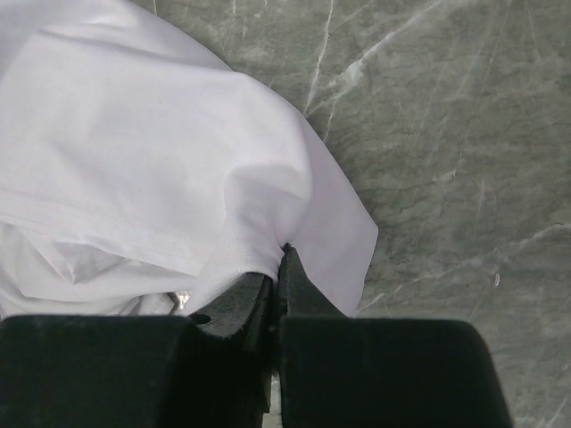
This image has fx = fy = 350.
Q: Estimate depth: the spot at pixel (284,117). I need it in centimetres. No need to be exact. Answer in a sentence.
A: Measured from the camera, the spot at pixel (284,117) is 20 cm away.
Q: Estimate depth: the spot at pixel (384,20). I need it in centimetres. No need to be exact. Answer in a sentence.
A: Measured from the camera, the spot at pixel (384,20) is 26 cm away.
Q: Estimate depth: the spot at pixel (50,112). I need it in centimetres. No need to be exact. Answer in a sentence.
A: Measured from the camera, the spot at pixel (50,112) is 25 cm away.
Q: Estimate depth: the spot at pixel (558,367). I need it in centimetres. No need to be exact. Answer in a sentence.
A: Measured from the camera, the spot at pixel (558,367) is 25 cm away.
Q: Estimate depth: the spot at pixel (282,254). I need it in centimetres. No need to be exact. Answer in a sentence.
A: Measured from the camera, the spot at pixel (282,254) is 13 cm away.
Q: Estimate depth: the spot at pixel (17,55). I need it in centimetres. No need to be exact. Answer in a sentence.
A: Measured from the camera, the spot at pixel (17,55) is 26 cm away.
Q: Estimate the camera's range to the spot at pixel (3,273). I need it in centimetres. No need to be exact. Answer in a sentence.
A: Measured from the camera, the spot at pixel (3,273) is 26 cm away.
